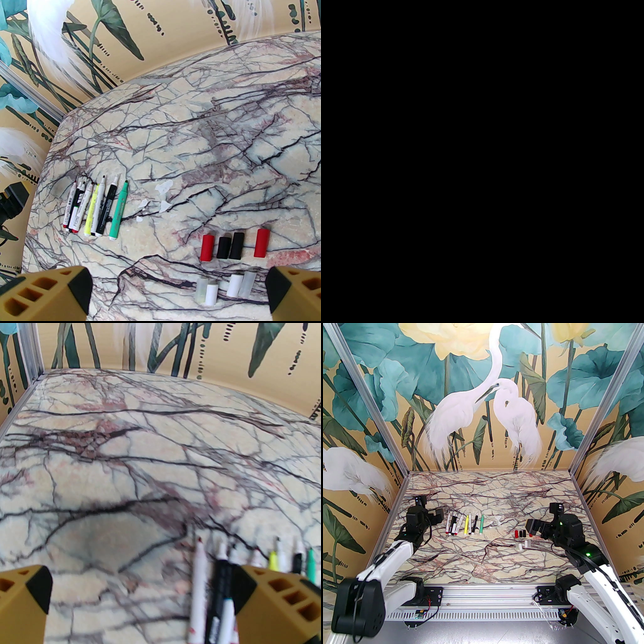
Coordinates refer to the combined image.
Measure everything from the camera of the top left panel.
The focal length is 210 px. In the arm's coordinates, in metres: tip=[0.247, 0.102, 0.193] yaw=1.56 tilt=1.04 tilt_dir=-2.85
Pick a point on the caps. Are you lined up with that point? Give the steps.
Caps: at (234, 248)
Going straight down, the gripper lands at: (251, 262)
Gap right in the image ≈ -0.019 m
Gap up in the image ≈ 0.022 m
Image right, in the arm's axes = (cos(yaw), sin(yaw)) = (cos(1.56), sin(1.56)) = (0.011, 1.000)
Image up, in the arm's axes = (-sin(yaw), cos(yaw)) = (-1.000, 0.011)
Move = gap right · image right + gap up · image up = -0.019 · (0.011, 1.000) + 0.022 · (-1.000, 0.011) = (-0.022, -0.019) m
New position = tip + move = (0.247, 0.102) + (-0.022, -0.019) = (0.225, 0.083) m
Distance to move = √((-0.022)² + (-0.019)²) = 0.029 m
Lined up (within 0.02 m)? 0.029 ≥ 0.02, so no
